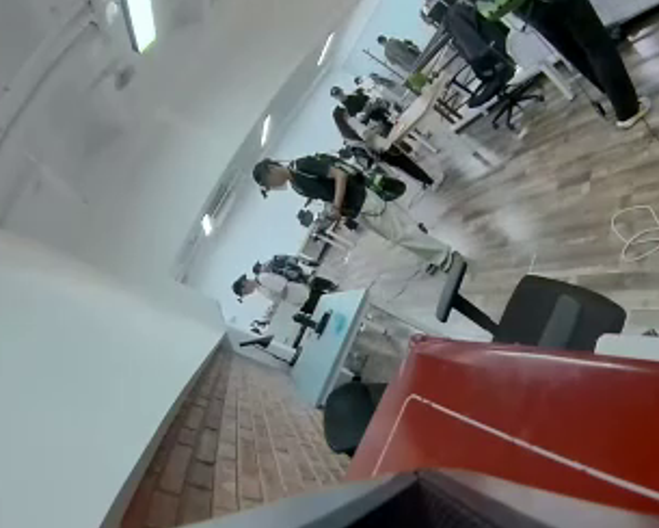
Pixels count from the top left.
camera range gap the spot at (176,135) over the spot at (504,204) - 0.76m
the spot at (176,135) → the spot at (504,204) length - 3.01m
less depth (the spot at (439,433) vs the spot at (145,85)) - the spot at (439,433)
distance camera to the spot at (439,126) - 3.87m
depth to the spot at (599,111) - 1.78m
